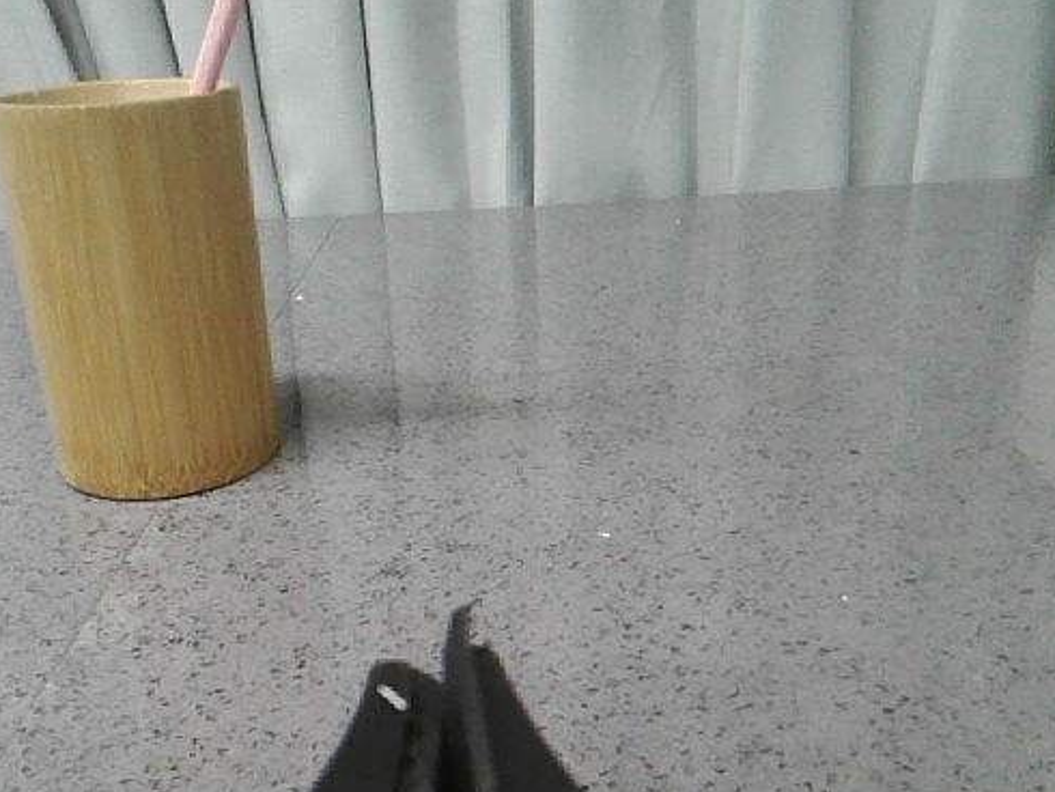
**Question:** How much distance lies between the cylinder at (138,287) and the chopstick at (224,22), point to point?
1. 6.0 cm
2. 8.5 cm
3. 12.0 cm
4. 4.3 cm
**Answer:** 2

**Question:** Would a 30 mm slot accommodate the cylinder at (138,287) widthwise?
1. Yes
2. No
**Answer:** 2

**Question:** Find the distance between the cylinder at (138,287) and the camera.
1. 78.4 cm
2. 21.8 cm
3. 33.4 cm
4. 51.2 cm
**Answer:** 3

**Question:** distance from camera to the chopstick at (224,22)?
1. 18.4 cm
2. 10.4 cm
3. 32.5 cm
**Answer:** 3

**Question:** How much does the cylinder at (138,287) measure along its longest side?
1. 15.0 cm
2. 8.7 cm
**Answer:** 1

